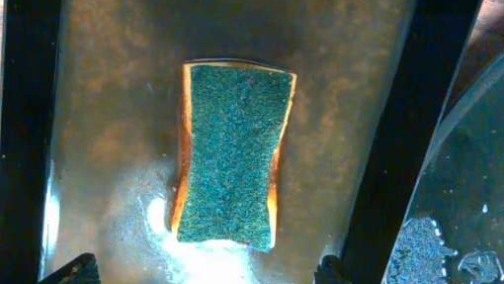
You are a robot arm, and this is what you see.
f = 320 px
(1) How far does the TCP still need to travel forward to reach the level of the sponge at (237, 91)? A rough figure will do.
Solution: 7 cm.
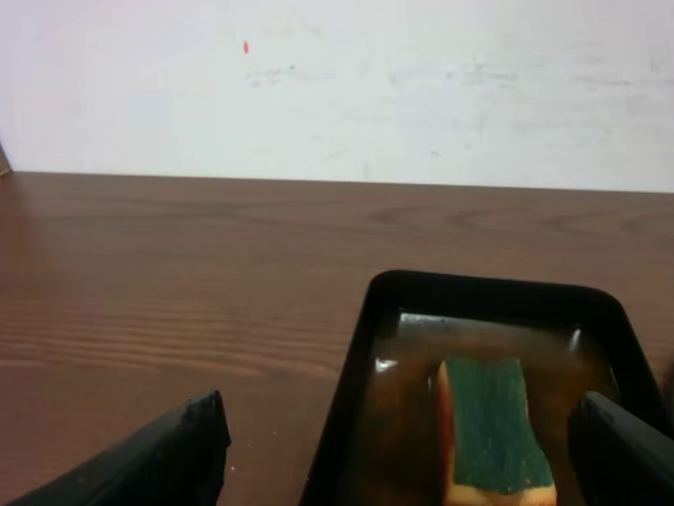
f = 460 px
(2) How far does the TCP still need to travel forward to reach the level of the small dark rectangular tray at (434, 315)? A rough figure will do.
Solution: 24 cm.
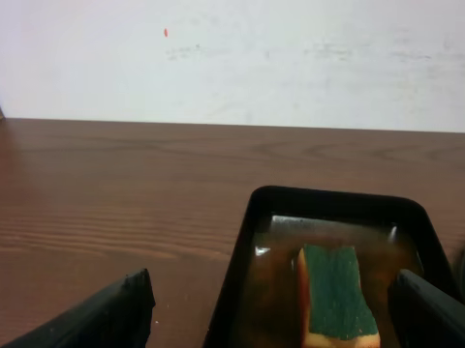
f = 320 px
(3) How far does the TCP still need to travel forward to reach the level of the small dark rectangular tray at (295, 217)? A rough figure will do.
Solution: 24 cm.
